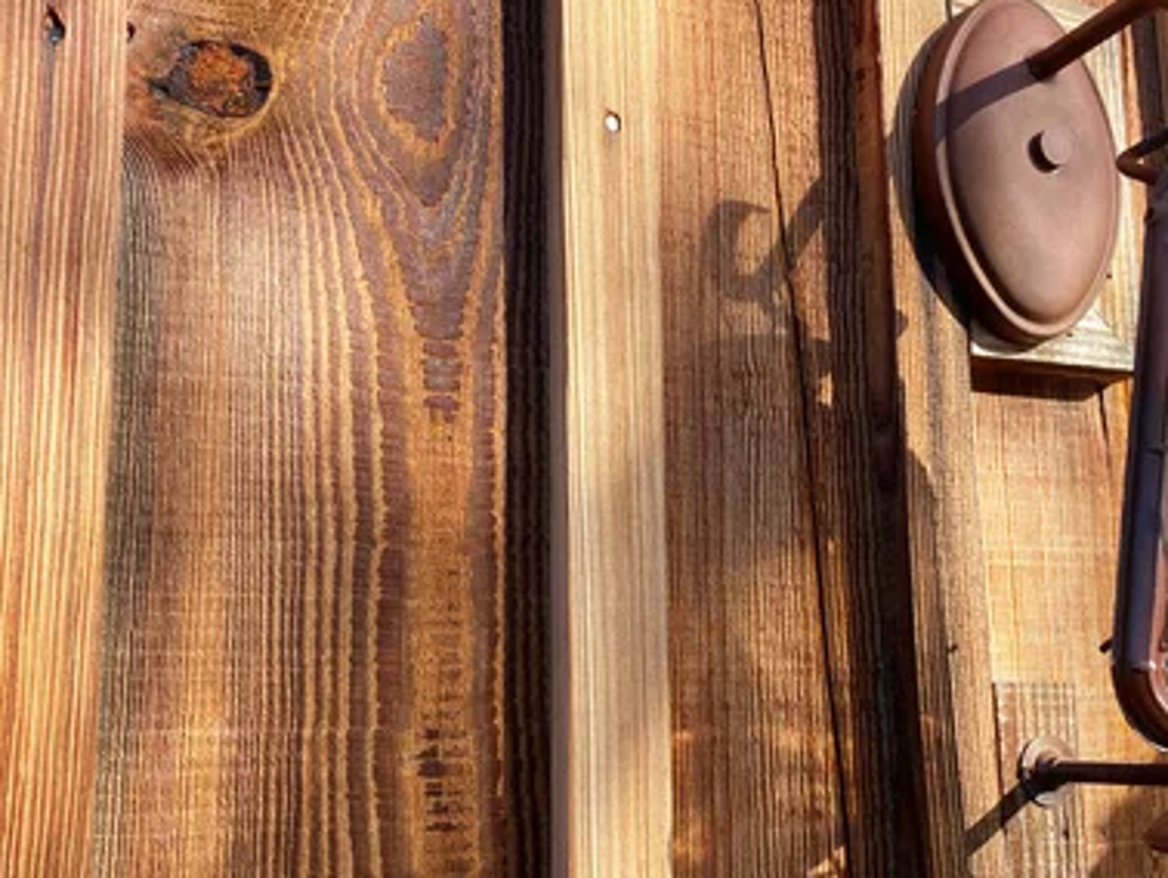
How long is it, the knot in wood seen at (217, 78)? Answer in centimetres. approximately 4.3cm
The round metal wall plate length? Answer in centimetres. approximately 14.7cm
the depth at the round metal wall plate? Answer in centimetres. approximately 92.1cm
